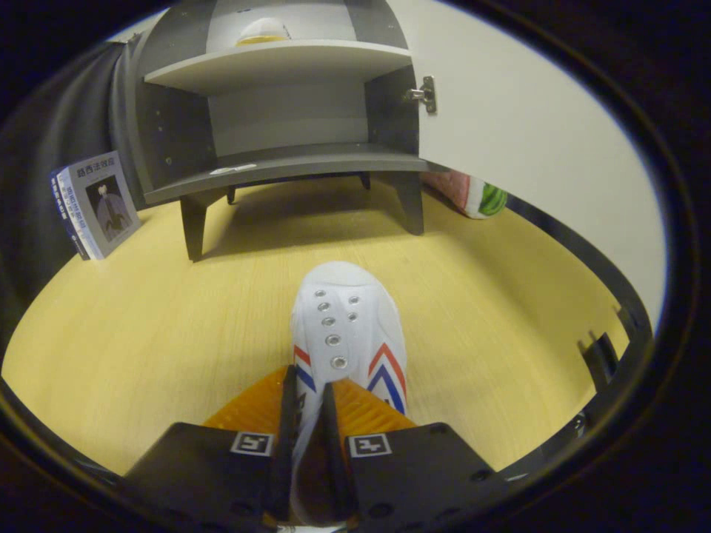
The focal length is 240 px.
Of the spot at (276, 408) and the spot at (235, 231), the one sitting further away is the spot at (235, 231).
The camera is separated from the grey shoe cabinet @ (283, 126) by 411 mm.
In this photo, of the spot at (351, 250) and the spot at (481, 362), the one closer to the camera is the spot at (481, 362).
